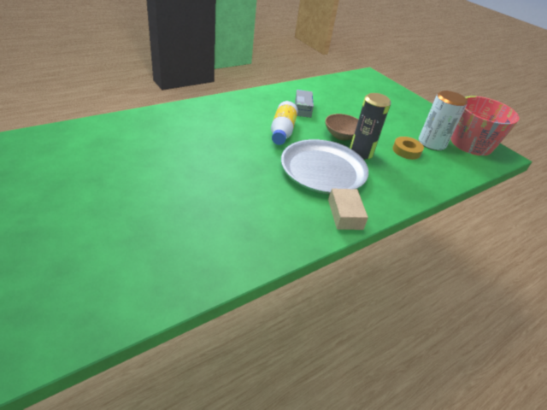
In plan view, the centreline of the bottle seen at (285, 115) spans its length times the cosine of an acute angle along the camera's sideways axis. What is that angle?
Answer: Roughly 80 degrees.
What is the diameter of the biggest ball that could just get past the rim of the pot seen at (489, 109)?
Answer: Roughly 12.1 cm.
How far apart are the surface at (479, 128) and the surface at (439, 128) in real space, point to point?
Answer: Roughly 8.7 cm.
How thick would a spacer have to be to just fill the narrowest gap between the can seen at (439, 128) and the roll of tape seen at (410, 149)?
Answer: Roughly 2.2 cm.
